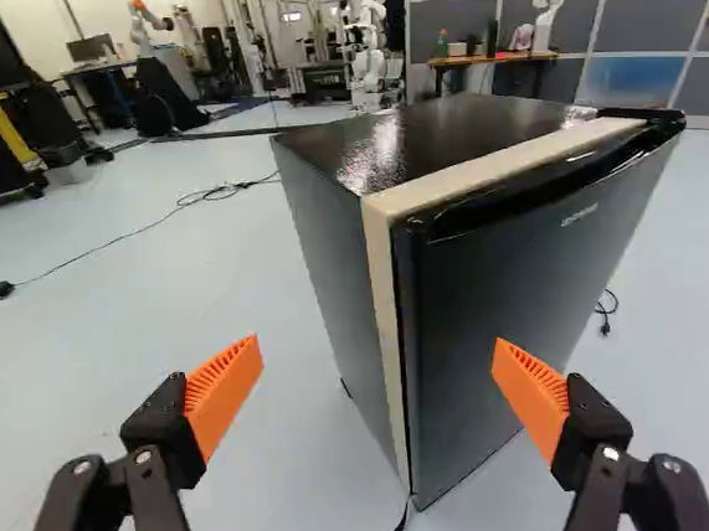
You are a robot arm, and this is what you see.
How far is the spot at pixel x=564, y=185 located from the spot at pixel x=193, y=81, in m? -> 7.39 m.
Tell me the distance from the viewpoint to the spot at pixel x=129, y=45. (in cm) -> 510 cm.
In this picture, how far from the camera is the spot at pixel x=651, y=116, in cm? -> 38 cm.
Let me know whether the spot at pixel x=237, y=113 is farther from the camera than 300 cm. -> Yes.
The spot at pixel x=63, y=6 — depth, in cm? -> 438 cm.
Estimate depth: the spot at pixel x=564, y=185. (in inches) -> 12 in.
